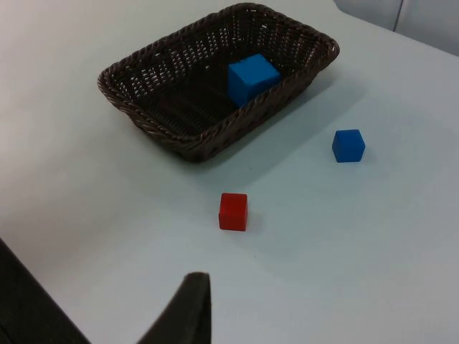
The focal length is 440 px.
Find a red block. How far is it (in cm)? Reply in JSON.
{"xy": [233, 211], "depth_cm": 46.1}
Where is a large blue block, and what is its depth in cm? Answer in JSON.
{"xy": [252, 79], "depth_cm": 55.5}
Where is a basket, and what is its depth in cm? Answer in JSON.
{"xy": [144, 115], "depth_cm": 50.9}
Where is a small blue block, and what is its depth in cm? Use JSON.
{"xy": [349, 145], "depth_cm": 52.8}
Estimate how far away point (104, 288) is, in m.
0.435
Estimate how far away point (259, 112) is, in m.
0.538
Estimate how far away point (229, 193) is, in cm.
47.7
